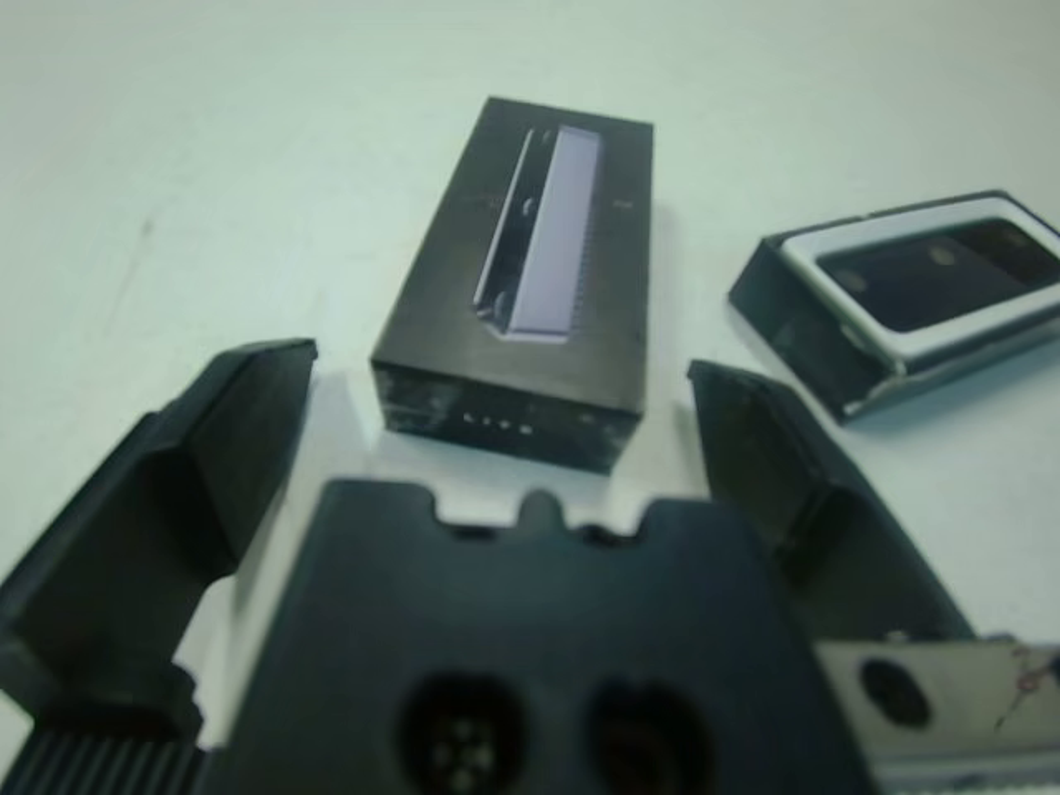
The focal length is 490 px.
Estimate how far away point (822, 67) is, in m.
0.253
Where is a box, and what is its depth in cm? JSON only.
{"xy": [514, 346], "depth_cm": 9.9}
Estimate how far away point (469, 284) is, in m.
0.108
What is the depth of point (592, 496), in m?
0.110
